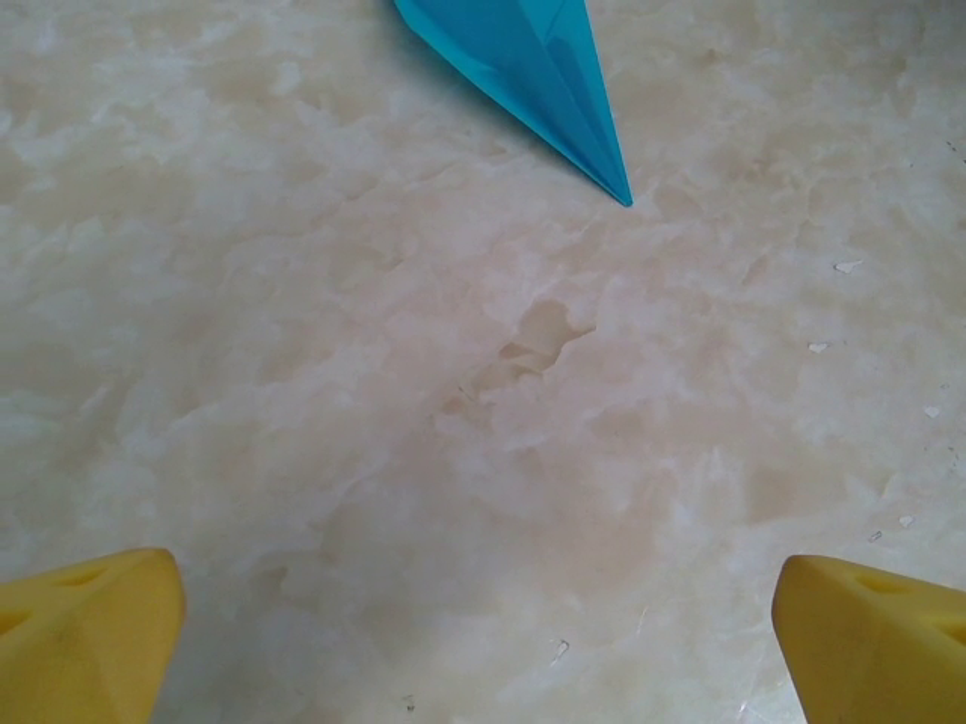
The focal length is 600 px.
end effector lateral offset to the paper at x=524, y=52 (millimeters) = right: 23
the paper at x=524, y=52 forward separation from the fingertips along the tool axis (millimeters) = 273
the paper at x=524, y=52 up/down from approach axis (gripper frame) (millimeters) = up: 84
